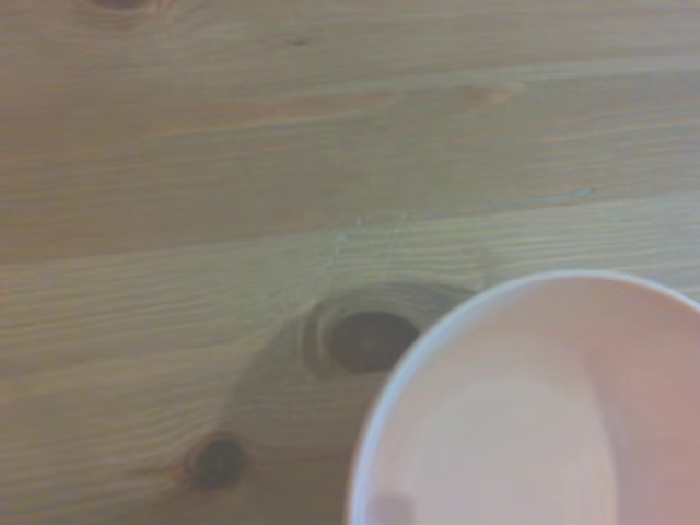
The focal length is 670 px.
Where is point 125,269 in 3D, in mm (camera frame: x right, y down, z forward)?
(-71, 1, 216)

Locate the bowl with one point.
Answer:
(536, 416)

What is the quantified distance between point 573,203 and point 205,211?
132mm

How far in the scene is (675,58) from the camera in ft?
0.88

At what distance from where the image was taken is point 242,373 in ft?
0.70

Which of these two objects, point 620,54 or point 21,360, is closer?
point 21,360

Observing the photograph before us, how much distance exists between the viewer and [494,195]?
9.50 inches

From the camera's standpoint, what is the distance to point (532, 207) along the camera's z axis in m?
0.24

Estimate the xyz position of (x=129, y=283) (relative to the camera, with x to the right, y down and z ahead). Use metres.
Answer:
(-0.070, 0.006, 0.216)

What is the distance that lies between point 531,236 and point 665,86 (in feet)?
0.28

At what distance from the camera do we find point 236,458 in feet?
0.69

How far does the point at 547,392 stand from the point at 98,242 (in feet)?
0.50

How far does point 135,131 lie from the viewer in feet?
0.74

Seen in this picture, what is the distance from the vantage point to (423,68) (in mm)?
247

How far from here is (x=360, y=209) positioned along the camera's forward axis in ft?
0.76

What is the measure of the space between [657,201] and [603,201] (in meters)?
0.02
